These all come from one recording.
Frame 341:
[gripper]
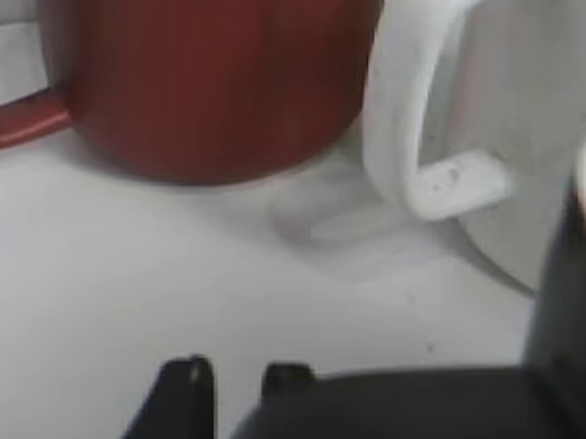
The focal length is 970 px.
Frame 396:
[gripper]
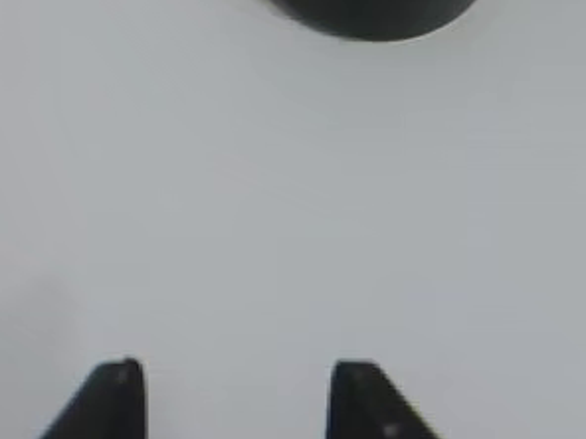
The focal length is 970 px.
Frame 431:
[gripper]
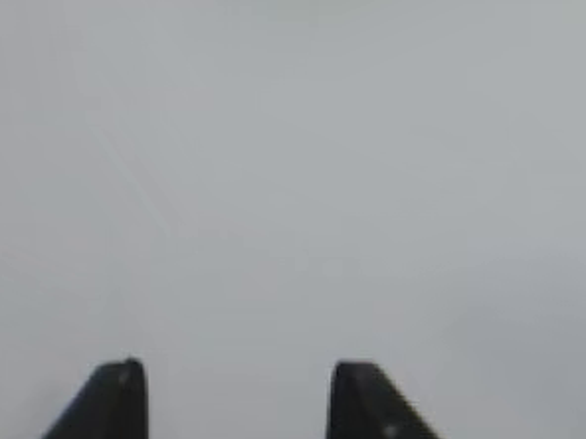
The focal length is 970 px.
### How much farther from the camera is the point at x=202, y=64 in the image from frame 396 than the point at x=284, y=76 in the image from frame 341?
0.120 m

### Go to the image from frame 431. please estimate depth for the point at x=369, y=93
0.391 m

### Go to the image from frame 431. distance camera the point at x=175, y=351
0.340 m

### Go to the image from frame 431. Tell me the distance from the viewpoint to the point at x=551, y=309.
0.354 m

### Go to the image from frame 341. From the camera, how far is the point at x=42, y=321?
0.201 m

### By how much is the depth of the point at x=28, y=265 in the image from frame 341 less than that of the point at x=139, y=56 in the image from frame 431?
0.180 m

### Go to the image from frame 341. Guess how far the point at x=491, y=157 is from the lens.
0.204 m

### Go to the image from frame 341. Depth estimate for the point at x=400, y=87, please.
0.177 m

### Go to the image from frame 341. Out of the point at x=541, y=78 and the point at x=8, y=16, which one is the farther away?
The point at x=8, y=16

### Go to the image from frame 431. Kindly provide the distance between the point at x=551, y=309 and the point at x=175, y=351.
0.133 m

